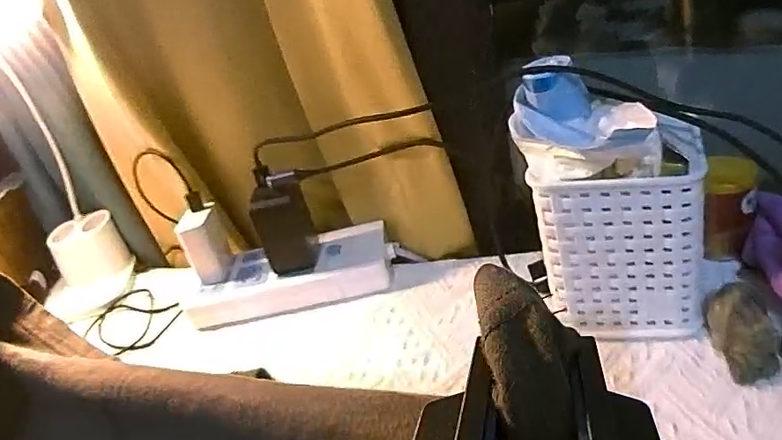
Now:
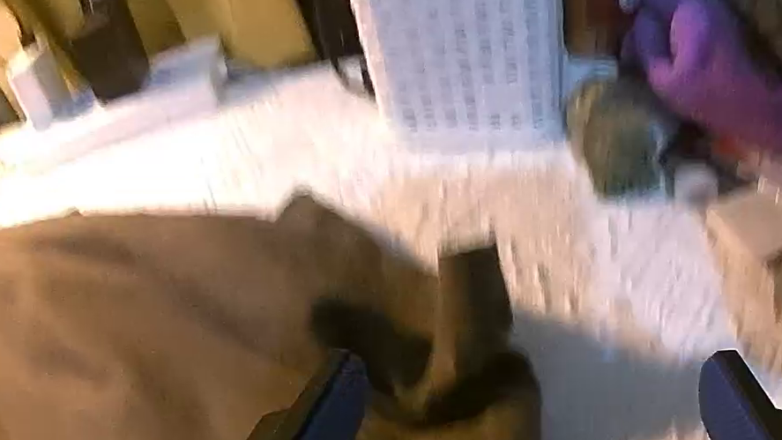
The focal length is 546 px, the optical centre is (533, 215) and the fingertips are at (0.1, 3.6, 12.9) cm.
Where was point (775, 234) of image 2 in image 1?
out of view
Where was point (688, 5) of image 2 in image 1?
out of view
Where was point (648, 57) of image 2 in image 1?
[769, 263]
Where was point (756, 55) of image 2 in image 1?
out of view
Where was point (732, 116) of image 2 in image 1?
out of view
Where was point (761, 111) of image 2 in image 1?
out of view
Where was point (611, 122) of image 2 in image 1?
[747, 327]
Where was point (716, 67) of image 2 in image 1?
out of view
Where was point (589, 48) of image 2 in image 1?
[717, 249]
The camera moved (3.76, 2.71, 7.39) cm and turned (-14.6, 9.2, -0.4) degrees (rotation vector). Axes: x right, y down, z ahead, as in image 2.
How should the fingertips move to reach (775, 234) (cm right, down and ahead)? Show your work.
In image 1: out of view, so can't triangulate
Estimated depth ≈ 20.9 cm
Right of the camera ≈ 10.0 cm
Down from the camera ≈ 0.8 cm
From the fingertips = (right, down, depth) - fingertips = (10.0, 0.8, 20.9) - (0.1, 3.6, 12.9) = (9.9, -2.8, 8.0) cm
Would closing now pinch that exact spot? no
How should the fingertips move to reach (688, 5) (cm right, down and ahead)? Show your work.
In image 1: out of view, so can't triangulate
Estimated depth ≈ 21.6 cm
Right of the camera ≈ 6.7 cm
Down from the camera ≈ -9.0 cm
From the fingertips = (right, down, depth) - fingertips = (6.7, -9.0, 21.6) - (0.1, 3.6, 12.9) = (6.6, -12.6, 8.7) cm
Would closing now pinch that exact spot? no
